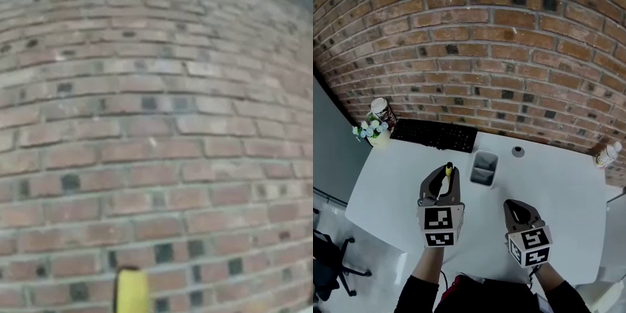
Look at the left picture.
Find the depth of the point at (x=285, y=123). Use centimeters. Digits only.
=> 61
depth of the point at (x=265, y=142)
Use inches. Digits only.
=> 22
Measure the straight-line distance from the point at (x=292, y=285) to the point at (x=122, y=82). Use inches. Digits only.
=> 28
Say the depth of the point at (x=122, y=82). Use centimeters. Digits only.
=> 50
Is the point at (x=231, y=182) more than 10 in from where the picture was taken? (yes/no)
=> yes
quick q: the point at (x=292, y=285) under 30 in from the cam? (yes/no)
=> yes
